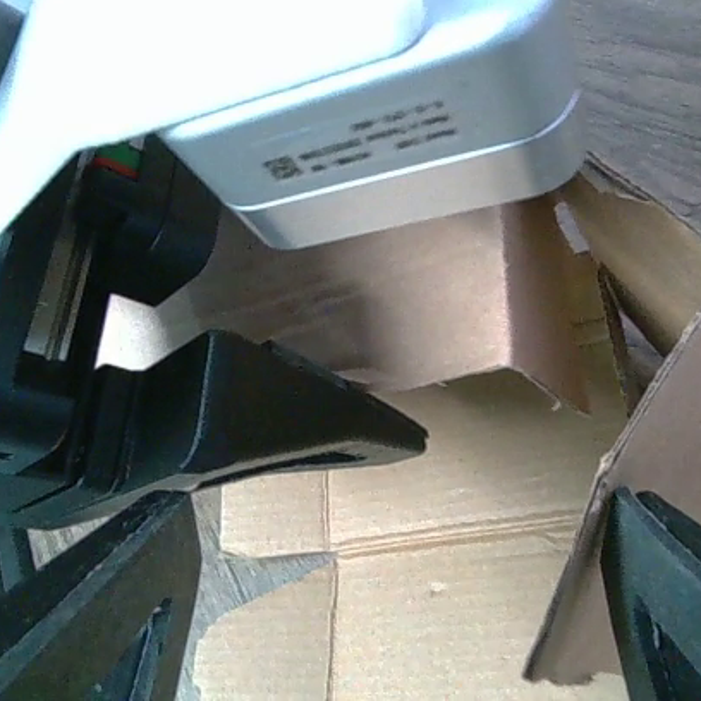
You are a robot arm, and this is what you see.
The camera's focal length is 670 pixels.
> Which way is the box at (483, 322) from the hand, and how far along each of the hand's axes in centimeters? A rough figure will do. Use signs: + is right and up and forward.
1, 2, 3
